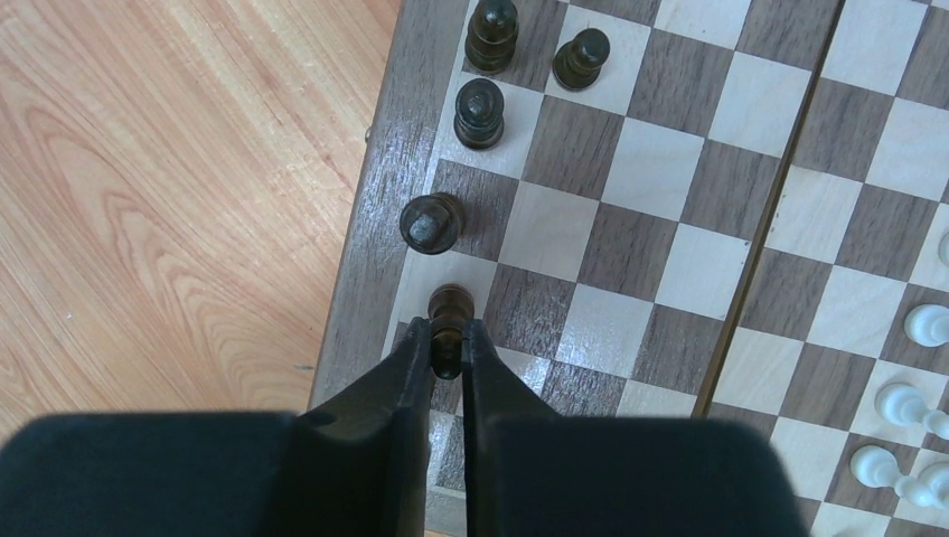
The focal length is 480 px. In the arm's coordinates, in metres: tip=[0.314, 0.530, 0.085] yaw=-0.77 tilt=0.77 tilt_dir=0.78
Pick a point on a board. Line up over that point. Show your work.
Board: at (627, 190)
Where the gripper would land: (451, 328)
Gap right in the picture: about 0.063 m
Gap up in the picture: about 0.044 m
Picture right, in the arm's axes = (cos(yaw), sin(yaw)) = (cos(-0.77), sin(-0.77)) = (0.718, -0.696)
Picture up, in the arm's axes = (-sin(yaw), cos(yaw)) = (0.696, 0.718)
Move = gap right * picture right + gap up * picture up = 0.063 * (0.718, -0.696) + 0.044 * (0.696, 0.718) = (0.076, -0.012) m
Goal = tip + move = (0.314, 0.530) + (0.076, -0.012) = (0.390, 0.518) m
Distance to move = sqrt(0.076^2 + (-0.012)^2) = 0.077 m
Already lined up (within 0.02 m)? 0.077 >= 0.02, so no
